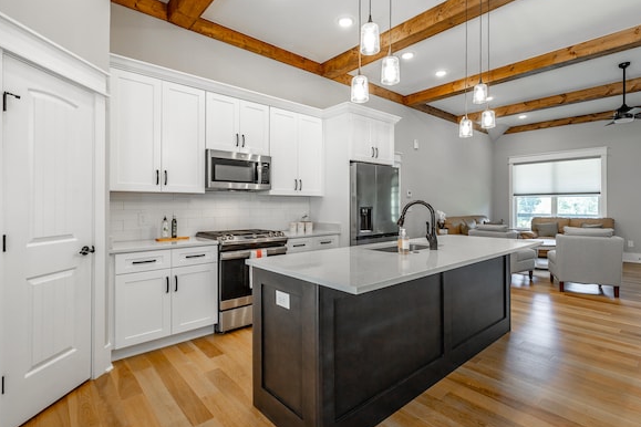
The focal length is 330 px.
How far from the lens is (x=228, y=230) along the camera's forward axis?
379cm

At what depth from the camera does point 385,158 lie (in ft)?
15.9

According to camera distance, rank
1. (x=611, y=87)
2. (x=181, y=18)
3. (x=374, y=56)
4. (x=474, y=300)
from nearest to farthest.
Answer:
1. (x=474, y=300)
2. (x=181, y=18)
3. (x=374, y=56)
4. (x=611, y=87)

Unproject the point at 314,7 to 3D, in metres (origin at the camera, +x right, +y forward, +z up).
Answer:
(-0.06, 3.35, 2.12)

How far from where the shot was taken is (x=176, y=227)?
339cm

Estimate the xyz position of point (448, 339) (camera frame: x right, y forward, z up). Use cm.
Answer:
(94, 244, -92)

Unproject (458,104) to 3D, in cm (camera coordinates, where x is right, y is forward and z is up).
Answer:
(286, 679, 226)

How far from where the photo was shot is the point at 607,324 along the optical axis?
341 cm

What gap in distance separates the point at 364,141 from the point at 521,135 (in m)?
6.22

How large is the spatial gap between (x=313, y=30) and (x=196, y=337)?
355 centimetres

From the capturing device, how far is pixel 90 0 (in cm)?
234

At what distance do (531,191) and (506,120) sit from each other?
196 cm

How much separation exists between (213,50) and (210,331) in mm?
3042

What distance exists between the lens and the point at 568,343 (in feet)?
9.75

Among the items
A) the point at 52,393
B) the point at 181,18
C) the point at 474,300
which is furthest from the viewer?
the point at 181,18

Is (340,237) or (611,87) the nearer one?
(340,237)

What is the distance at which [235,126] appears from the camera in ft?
11.6

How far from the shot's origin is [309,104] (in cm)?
466

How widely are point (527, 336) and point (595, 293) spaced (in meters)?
2.29

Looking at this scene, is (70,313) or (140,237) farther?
(140,237)

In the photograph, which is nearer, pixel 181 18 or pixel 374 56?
pixel 181 18

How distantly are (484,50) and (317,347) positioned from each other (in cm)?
449

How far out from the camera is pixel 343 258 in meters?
2.14
